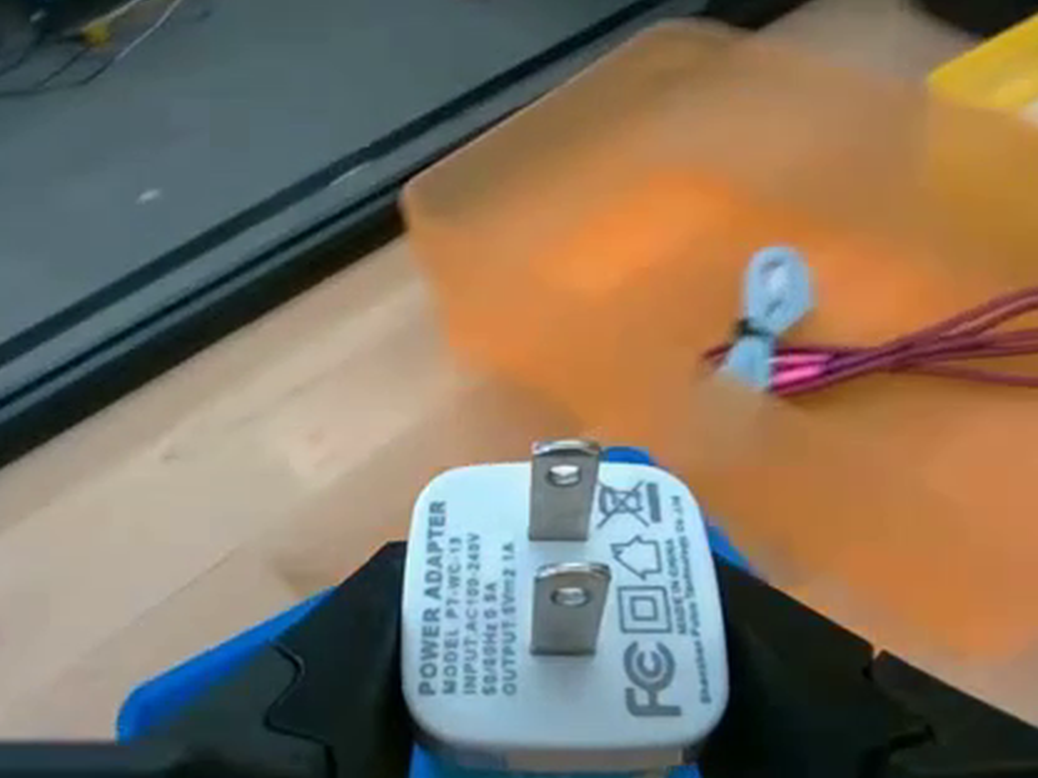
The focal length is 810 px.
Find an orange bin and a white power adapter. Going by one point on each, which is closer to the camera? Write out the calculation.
Orange bin: pixel (1029, 465), depth ≈ 27.9 cm
White power adapter: pixel (562, 639), depth ≈ 7.6 cm
Comparison: 7.6 < 27.9
Answer: white power adapter
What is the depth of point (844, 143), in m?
0.347
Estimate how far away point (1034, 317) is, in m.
0.312
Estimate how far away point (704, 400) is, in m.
0.244
